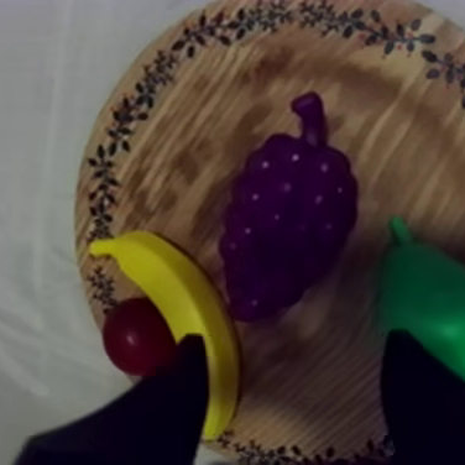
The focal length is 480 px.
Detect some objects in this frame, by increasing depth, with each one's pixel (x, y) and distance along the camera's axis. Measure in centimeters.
purple toy grapes: [292, 210], 24.1 cm
red toy ball: [137, 339], 28.5 cm
yellow toy banana: [189, 303], 28.5 cm

